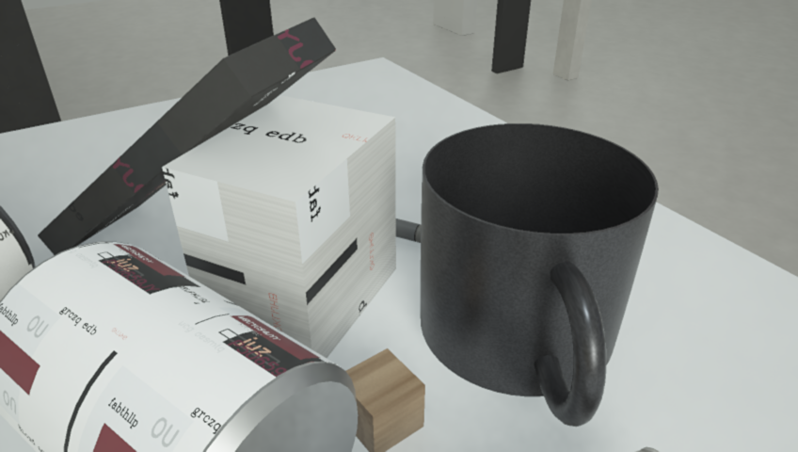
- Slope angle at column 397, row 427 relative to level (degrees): 90
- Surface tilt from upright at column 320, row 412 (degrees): 0
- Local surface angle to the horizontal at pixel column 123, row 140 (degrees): 0
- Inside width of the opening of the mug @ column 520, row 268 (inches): 3.5
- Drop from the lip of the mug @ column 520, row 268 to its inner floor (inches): 3.0
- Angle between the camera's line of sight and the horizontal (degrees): 34
